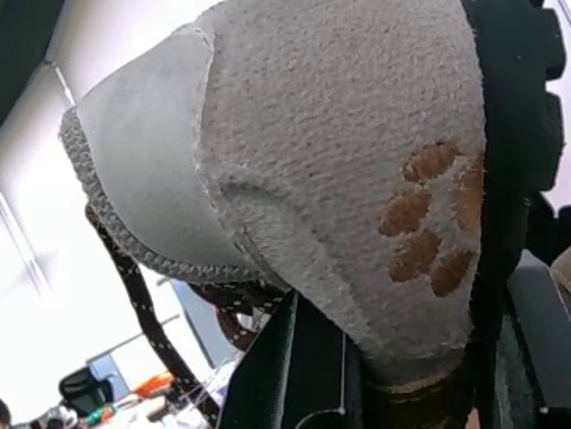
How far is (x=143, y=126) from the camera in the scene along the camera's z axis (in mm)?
75

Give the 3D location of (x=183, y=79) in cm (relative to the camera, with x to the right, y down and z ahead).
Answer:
(-1.1, -1.5, 7.1)

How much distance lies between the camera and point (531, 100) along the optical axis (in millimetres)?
65

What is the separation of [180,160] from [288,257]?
16 millimetres

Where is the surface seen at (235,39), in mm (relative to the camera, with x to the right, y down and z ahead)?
(-5, -19, 68)

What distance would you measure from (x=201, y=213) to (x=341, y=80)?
22 millimetres

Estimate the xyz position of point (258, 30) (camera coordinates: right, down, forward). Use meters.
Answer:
(-0.003, -0.020, 0.068)

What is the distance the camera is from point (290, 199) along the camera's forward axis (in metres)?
0.063

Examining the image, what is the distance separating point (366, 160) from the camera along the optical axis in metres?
0.062

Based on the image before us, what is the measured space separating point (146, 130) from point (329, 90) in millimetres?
23

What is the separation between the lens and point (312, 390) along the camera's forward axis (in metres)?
0.061

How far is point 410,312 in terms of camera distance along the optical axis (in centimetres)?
6.6

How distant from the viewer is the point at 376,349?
0.224 ft

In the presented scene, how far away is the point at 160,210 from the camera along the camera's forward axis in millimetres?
78

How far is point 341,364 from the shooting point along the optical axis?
2.49 inches

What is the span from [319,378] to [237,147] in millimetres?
25
